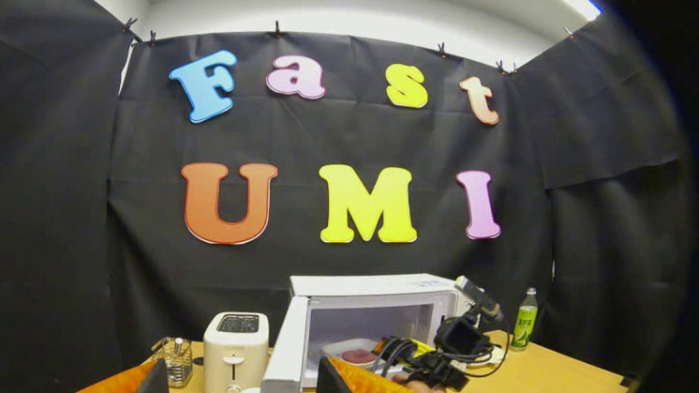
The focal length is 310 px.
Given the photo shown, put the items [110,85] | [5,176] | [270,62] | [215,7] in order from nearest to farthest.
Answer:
1. [5,176]
2. [110,85]
3. [270,62]
4. [215,7]

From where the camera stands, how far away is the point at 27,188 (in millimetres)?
434

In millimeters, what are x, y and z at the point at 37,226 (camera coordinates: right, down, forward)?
(-790, 58, 456)

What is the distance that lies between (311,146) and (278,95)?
0.272 metres

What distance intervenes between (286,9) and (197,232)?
1.385 m

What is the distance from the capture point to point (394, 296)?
56.7 centimetres

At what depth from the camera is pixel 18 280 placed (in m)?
0.360

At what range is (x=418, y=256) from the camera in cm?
103.8

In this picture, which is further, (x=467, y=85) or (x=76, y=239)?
(x=467, y=85)

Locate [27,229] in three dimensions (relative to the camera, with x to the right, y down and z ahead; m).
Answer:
(-0.796, 0.063, 0.422)

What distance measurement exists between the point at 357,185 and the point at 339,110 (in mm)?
344

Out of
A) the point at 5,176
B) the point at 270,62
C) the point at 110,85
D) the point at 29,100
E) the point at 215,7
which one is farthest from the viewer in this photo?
the point at 215,7

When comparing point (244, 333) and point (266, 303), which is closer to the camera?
point (244, 333)

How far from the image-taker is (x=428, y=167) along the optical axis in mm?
1146

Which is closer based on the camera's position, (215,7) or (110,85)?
(110,85)

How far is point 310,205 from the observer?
0.993m

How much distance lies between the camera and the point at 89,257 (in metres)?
0.616

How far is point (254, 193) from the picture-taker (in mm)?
948

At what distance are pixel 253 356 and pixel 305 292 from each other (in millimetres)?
175

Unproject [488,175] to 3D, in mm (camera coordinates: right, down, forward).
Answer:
(606, -115, 1188)

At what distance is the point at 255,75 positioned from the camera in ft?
3.520

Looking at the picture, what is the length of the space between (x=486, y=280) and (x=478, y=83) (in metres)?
1.032

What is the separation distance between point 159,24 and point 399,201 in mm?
1637
